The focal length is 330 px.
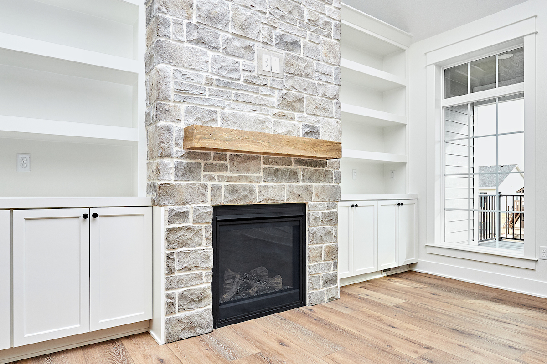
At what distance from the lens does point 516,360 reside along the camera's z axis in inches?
71.7

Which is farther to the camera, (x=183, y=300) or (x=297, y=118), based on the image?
(x=297, y=118)

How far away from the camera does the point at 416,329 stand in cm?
224

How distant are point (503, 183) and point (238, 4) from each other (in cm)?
305

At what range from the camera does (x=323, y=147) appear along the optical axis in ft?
8.42

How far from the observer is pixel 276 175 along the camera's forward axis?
253 centimetres

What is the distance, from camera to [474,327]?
7.47 ft

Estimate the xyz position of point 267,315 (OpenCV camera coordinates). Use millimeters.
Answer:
(-46, 995, 2500)

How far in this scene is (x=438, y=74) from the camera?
3865mm

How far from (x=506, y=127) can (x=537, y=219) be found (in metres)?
0.96

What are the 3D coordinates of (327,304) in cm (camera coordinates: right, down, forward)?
(44, 101, 276)

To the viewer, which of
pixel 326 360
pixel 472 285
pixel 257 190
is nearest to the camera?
pixel 326 360

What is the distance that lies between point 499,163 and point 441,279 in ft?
4.39

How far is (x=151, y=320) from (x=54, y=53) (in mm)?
1776

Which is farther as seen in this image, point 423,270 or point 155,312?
point 423,270

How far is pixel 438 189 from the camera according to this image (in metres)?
3.82

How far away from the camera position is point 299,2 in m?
2.68

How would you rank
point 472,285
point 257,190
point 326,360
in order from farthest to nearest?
point 472,285 > point 257,190 > point 326,360

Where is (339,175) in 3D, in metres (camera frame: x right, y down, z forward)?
(0.58, -0.06, 2.95)

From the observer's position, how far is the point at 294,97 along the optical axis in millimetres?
2645

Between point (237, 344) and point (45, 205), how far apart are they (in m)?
1.35

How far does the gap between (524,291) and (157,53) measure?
3.62m

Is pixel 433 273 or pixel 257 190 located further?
pixel 433 273
